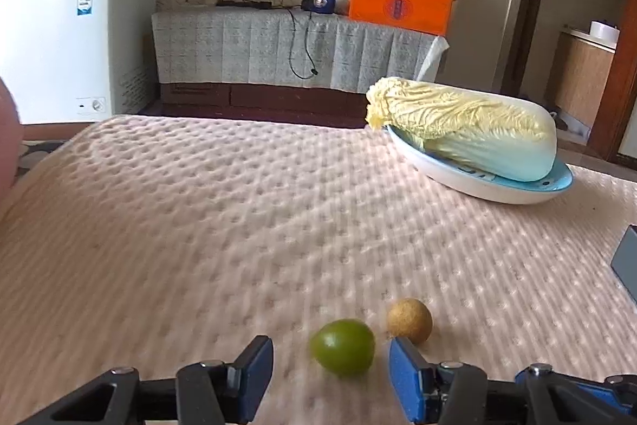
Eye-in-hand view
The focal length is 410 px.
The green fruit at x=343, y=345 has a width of 1.2 in.
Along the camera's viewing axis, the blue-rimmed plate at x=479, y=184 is 12.5 in out.
